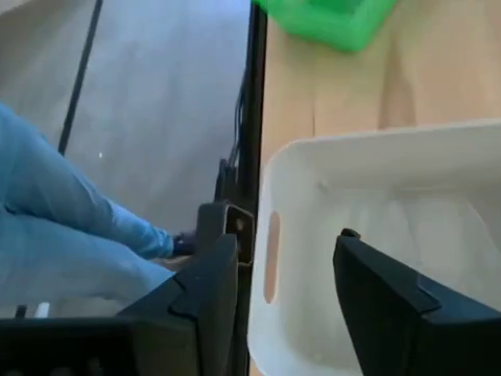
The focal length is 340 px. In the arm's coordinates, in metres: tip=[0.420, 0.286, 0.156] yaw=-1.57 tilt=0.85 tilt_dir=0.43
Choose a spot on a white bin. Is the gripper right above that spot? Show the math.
White bin: at (456, 194)
Where the gripper would land: (365, 293)
Offset right in the picture ~ 0.071 m
Offset up in the picture ~ 0.065 m
Picture right, in the arm's axes = (cos(yaw), sin(yaw)) = (cos(-1.57), sin(-1.57)) = (0.001, -1.000)
Picture up, in the arm's axes = (-sin(yaw), cos(yaw)) = (1.000, 0.001)
Move = offset right * picture right + offset up * picture up = 0.071 * (0.001, -1.000) + 0.065 * (1.000, 0.001) = (0.065, -0.071) m
Target = tip + move = (0.420, 0.286) + (0.065, -0.071) = (0.485, 0.215) m
Distance to move = sqrt(0.065**2 + (-0.071)**2) = 0.096 m
Lined up (within 0.02 m)? 0.096 >= 0.02, so no
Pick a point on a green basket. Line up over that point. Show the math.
Green basket: at (340, 22)
Where the gripper would land: (365, 293)
Offset right in the picture ~ 0.013 m, after correcting for the viewing angle (in raw pixels, the point is left of the landing spot)
Offset up in the picture ~ 0.204 m
Picture right, in the arm's axes = (cos(yaw), sin(yaw)) = (cos(-1.57), sin(-1.57)) = (0.001, -1.000)
Picture up, in the arm's axes = (-sin(yaw), cos(yaw)) = (1.000, 0.001)
Move = offset right * picture right + offset up * picture up = 0.013 * (0.001, -1.000) + 0.204 * (1.000, 0.001) = (0.204, -0.013) m
Target = tip + move = (0.420, 0.286) + (0.204, -0.013) = (0.624, 0.273) m
Distance to move = sqrt(0.204**2 + (-0.013)**2) = 0.204 m
Lined up before moving (within 0.02 m)? 0.204 >= 0.02, so no
